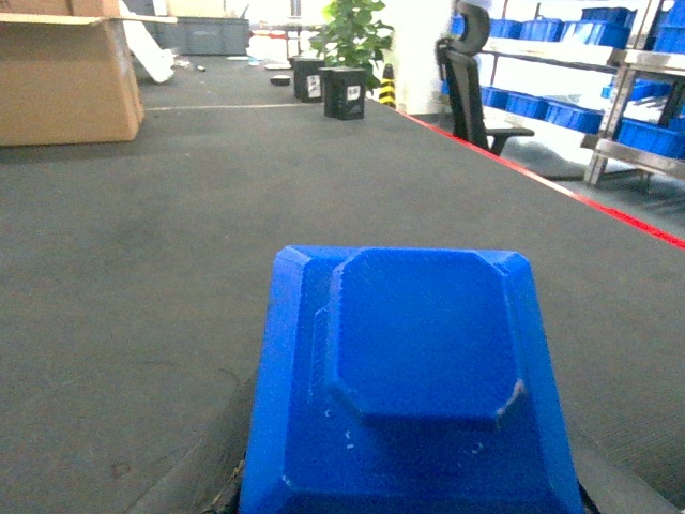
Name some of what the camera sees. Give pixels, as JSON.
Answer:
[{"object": "cardboard box", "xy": [64, 81]}]

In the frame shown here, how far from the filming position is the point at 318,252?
73 mm

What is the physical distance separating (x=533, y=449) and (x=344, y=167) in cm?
86.7

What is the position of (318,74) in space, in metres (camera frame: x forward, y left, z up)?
(1.406, 0.112, 0.632)

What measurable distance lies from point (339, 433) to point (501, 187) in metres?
0.840

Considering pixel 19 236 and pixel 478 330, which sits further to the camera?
pixel 19 236

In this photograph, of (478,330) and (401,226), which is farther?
(401,226)

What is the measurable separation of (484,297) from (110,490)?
0.319m

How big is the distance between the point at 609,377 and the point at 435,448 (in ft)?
1.366

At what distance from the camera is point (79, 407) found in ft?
1.134

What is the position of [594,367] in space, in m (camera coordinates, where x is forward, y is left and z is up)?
(0.410, -0.229, -0.095)

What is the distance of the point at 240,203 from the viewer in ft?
2.349

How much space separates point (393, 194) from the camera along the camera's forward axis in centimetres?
78.2

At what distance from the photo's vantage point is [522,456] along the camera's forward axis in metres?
0.062

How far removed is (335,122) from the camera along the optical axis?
47.80 inches

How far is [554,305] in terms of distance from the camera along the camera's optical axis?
1.628 feet

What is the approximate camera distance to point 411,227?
0.667m

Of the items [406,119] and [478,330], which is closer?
[478,330]
